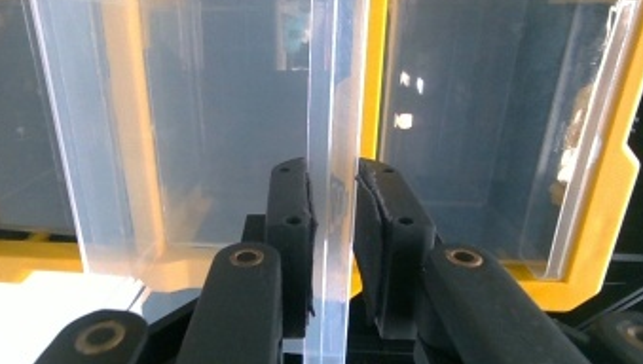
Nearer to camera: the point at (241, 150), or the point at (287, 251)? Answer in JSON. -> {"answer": "point at (287, 251)"}
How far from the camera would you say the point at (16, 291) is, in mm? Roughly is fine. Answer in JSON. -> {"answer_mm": 249}
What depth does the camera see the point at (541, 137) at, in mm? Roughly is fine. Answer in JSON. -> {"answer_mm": 178}
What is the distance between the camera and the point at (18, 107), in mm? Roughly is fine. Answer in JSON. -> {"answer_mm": 167}
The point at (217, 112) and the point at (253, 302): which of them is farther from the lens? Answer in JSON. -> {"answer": "point at (217, 112)"}
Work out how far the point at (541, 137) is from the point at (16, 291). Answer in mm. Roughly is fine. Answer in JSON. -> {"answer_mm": 307}
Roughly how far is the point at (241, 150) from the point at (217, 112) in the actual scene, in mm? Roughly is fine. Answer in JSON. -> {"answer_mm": 19}
